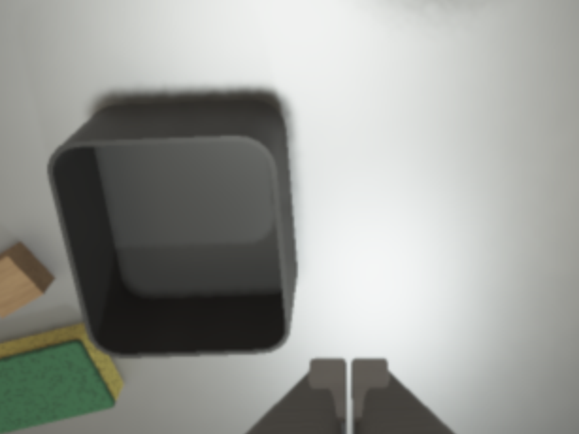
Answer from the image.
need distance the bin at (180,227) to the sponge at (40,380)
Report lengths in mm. They're about 154 millimetres apart.
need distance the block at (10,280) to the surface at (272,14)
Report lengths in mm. They're about 250 millimetres apart.
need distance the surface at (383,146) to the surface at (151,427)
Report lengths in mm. They're about 296 millimetres apart.
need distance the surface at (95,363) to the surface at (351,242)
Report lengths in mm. They're about 203 millimetres apart.
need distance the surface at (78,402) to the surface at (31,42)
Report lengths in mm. They're about 256 millimetres apart.
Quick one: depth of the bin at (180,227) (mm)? Its depth is about 453 millimetres.
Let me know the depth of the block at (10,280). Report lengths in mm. 463 millimetres, roughly.
